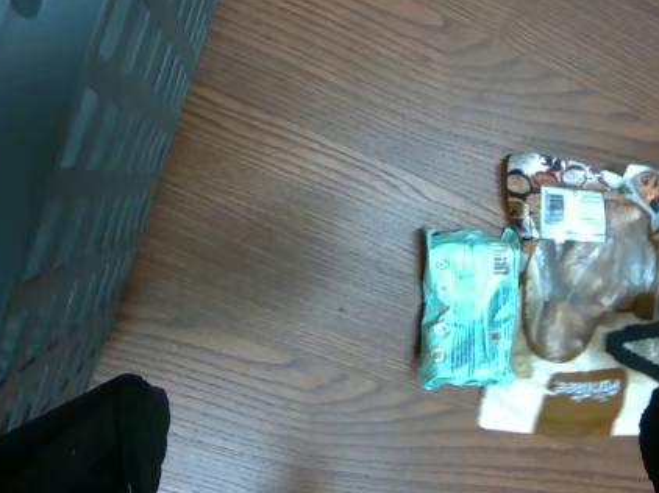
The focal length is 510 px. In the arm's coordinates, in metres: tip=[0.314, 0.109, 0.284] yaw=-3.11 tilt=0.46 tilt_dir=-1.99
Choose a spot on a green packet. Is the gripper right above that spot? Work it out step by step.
Green packet: pixel (473, 259)
Spot straight below the gripper: (317, 256)
Gap right in the picture ≈ 0.114 m
Gap up in the picture ≈ -0.002 m
Picture right, in the arm's axes = (cos(yaw), sin(yaw)) = (cos(-3.11), sin(-3.11)) = (-1.000, -0.032)
Picture up, in the arm's axes = (-sin(yaw), cos(yaw)) = (0.032, -1.000)
Move = gap right × picture right + gap up × picture up = 0.114 × (-1.000, -0.032) + (-0.002) × (0.032, -1.000) = (-0.114, -0.002) m
Target = tip + move = (0.314, 0.109) + (-0.114, -0.002) = (0.200, 0.107) m
Length of the move = √((-0.114)² + (-0.002)²) = 0.114 m
Lined up (within 0.02 m)? 0.114 ≥ 0.02, so no
